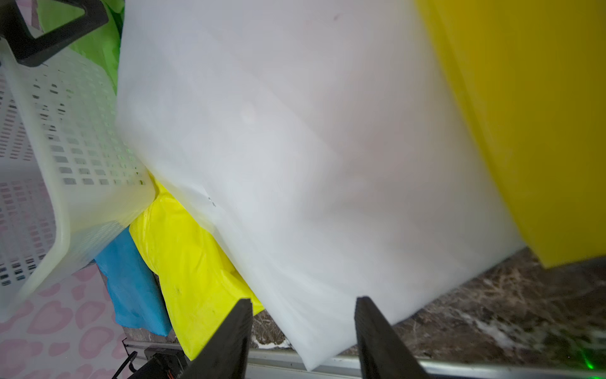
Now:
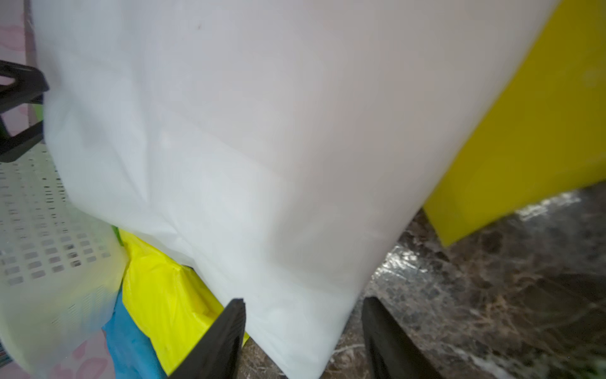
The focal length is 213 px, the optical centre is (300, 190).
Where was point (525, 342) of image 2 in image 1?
[530, 311]
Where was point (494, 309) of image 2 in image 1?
[507, 281]
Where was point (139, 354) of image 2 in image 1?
[143, 299]
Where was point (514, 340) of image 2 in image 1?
[520, 309]
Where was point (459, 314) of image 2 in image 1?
[472, 283]
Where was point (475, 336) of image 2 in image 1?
[484, 304]
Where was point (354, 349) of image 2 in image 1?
hidden
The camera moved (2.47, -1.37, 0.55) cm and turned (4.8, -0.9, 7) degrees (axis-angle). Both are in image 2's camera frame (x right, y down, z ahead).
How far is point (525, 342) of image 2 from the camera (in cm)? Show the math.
In image 1: (530, 311)
Lens distortion: small, but non-square pixels can throw off triangulation
Estimated depth: about 10.2 cm
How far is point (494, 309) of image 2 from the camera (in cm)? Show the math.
In image 1: (507, 281)
Lens distortion: small, but non-square pixels can throw off triangulation
Estimated depth: about 10.6 cm
